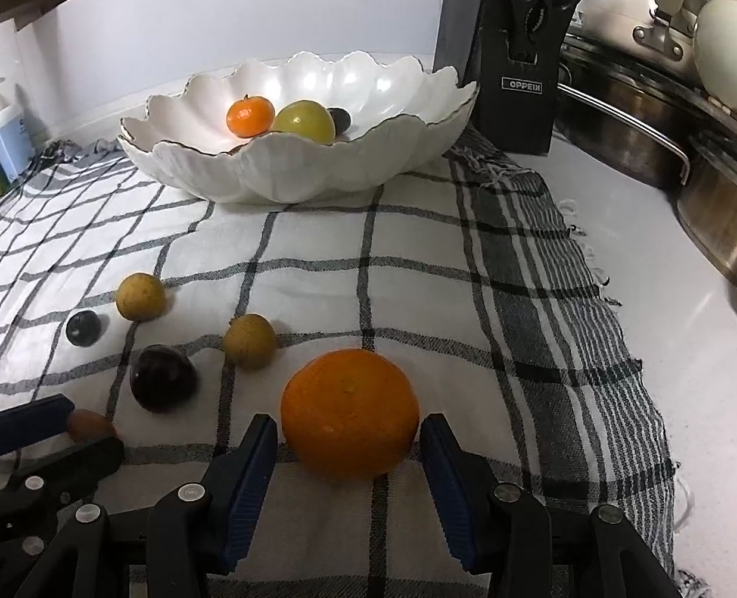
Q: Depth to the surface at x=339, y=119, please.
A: Close to 288 millimetres.
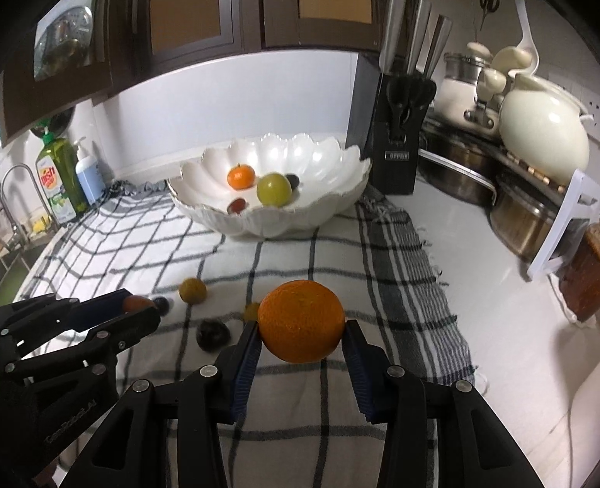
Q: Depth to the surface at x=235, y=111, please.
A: Close to 418 millimetres.
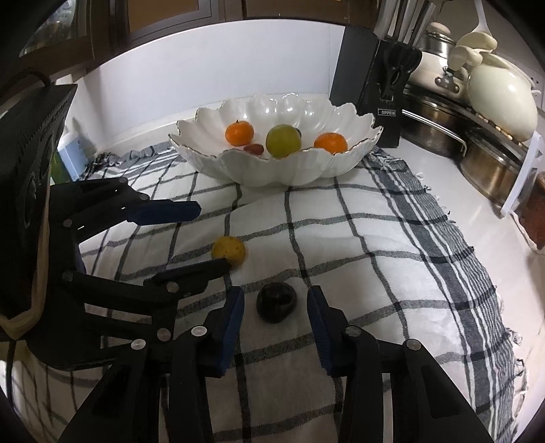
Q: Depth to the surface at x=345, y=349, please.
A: Close to 68 millimetres.
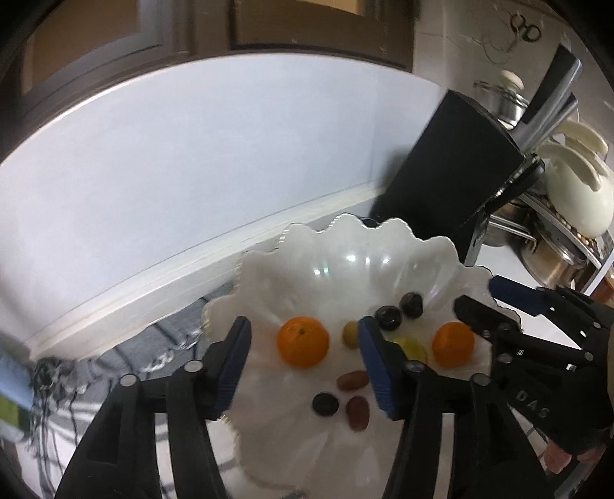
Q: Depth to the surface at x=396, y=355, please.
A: Close to 86 millimetres.
